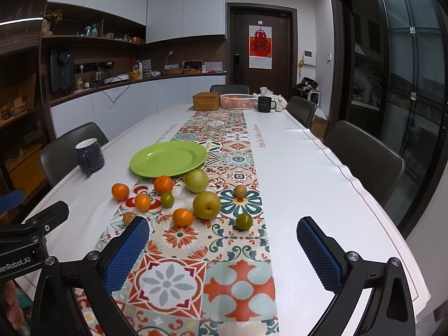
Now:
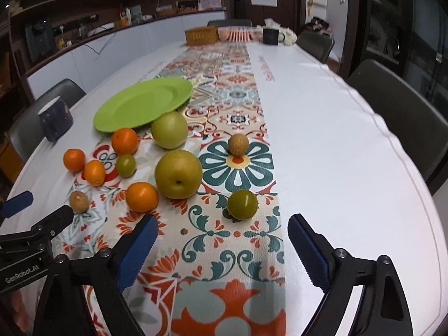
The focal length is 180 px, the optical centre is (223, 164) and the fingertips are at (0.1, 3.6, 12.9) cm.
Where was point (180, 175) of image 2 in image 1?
[210, 204]
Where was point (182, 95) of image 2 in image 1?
[199, 157]
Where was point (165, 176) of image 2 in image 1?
[201, 204]
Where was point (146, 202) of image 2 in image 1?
[186, 220]
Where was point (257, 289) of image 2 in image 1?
[255, 265]
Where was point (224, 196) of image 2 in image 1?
[233, 219]
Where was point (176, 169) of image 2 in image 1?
[208, 200]
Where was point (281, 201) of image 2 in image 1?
[267, 221]
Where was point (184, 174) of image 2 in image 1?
[212, 203]
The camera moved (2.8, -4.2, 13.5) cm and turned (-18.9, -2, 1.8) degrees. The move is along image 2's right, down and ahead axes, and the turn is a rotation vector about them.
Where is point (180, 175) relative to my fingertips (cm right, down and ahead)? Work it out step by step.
Same point in image 1: (210, 204)
Lens distortion: small
With the camera's turn undone = (210, 204) rotated by (18.9, 2, -1.8) degrees = (217, 144)
Shift in x = 217 - 180 = 37 px
Pixels from centre = 217 - 223 = -6 px
Depth = (focal length * move right - pixels from centre * move ahead) / shift = (180 * 2.8 - (-6) * 13.5) / 37 = (504 - (-81)) / 37 = 585 / 37 = 15.8 cm
Right of the camera = (x - centre x) * depth / focal length = (180 - 223) * 15.8 / 180 = -3.8 cm
Down from the camera = (y - centre y) * depth / focal length = (175 - 164) * 15.8 / 180 = 1.0 cm
Offset = (right, down, depth) - fingertips = (-3.8, 1.0, 15.8) - (0.1, 3.6, 12.9) = (-3.9, -2.6, 2.9) cm
Between the fingers? no
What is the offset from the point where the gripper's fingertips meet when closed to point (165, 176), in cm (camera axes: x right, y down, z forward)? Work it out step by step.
Same point in image 1: (201, 204)
Lens distortion: small
With the camera's turn undone = (201, 204) rotated by (18.9, 2, -1.8) degrees = (208, 144)
Shift in x = 208 - 165 = 43 px
Pixels from centre = 208 - 223 = -15 px
Depth = (focal length * move right - pixels from centre * move ahead) / shift = (180 * 2.8 - (-15) * 13.5) / 43 = (504 - (-202.5)) / 43 = 706.5 / 43 = 16.4 cm
Right of the camera ≈ -5.5 cm
Down from the camera ≈ 1.1 cm
Offset = (right, down, depth) - fingertips = (-5.5, 1.1, 16.4) - (0.1, 3.6, 12.9) = (-5.6, -2.5, 3.5) cm
Between the fingers? no
